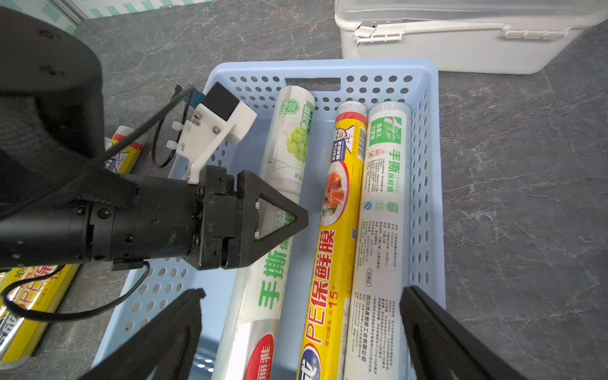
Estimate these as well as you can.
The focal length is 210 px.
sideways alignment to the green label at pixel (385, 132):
Right 4 inches
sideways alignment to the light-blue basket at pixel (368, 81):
Right 3 inches
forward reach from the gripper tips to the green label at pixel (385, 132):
7 inches
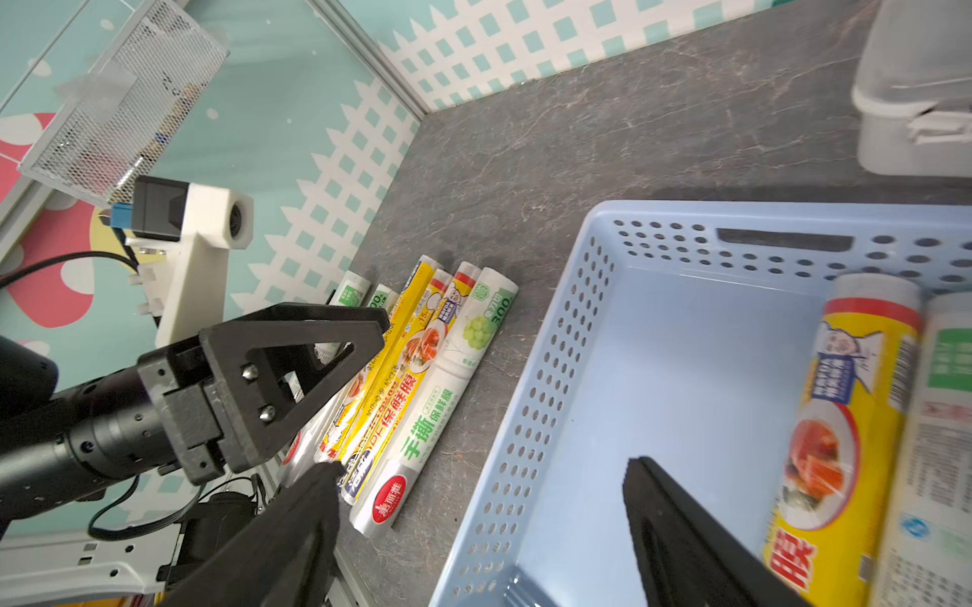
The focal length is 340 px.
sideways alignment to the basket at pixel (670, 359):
Right 6 inches
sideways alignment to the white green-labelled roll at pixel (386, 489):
Left 4 inches
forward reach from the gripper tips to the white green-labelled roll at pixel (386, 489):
7 inches
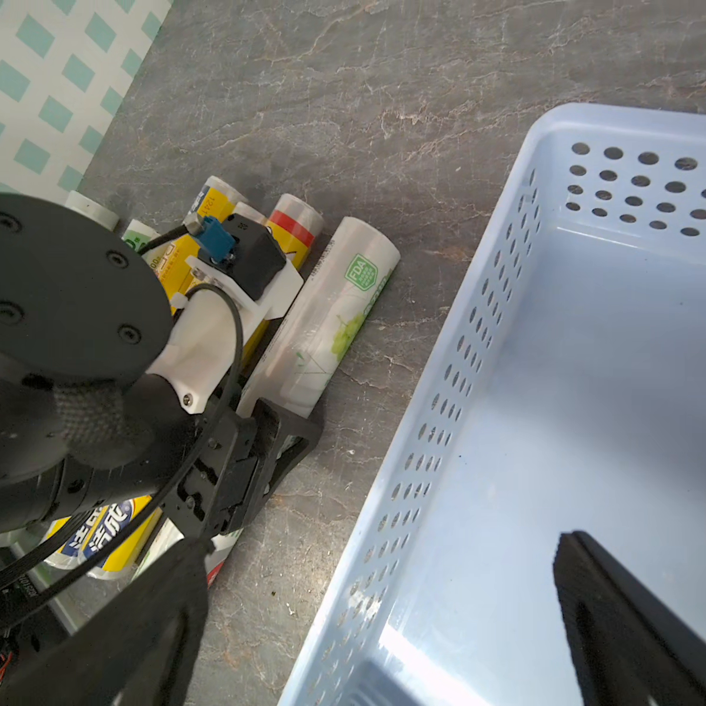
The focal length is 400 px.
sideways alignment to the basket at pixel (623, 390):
Right 5 inches
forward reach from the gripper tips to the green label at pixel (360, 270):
8 inches
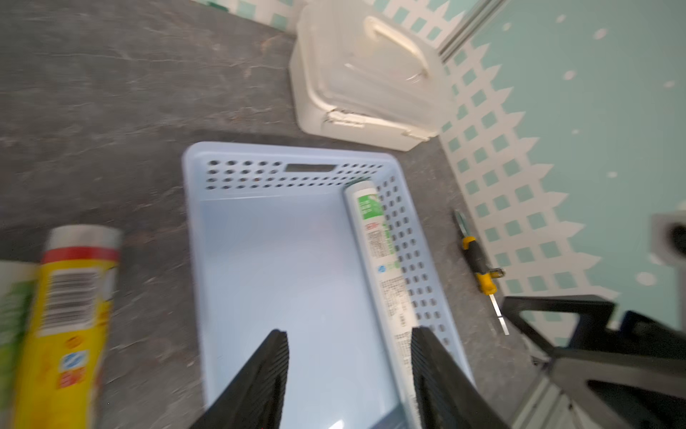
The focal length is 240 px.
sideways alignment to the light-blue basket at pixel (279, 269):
Left 3 inches
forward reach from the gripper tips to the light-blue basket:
6 inches
